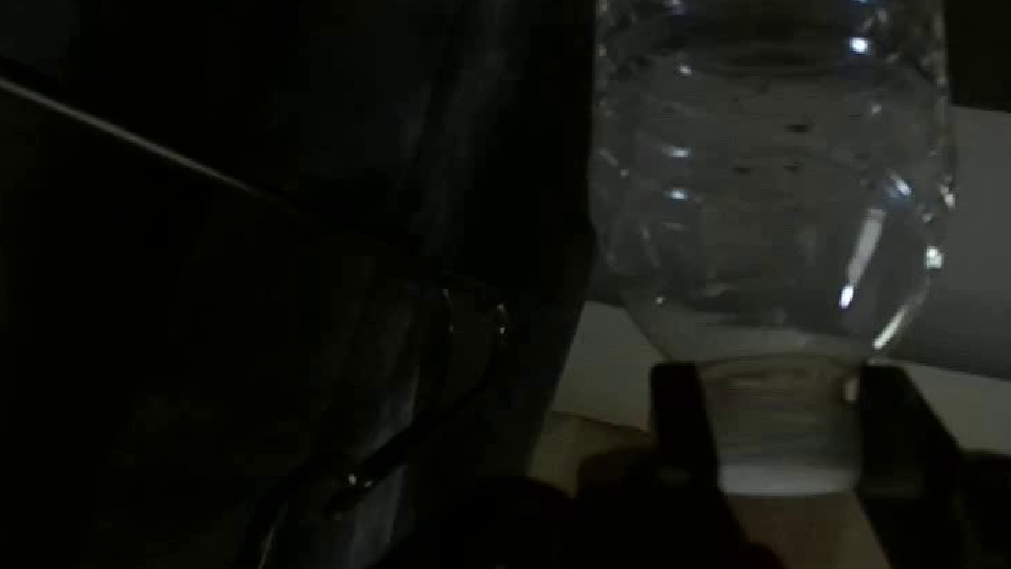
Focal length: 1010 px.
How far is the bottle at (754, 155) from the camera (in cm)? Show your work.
True size ≈ 5.8 cm
Edges: (592, 155), (951, 155)
Apparent size = 951 - 592 = 359 px
Distance from the camera = focal length · true size / apparent size = 1010 · 5.8 / 359 = 16.3 cm
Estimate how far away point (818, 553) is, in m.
0.681
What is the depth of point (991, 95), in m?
0.629
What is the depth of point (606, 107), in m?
0.167
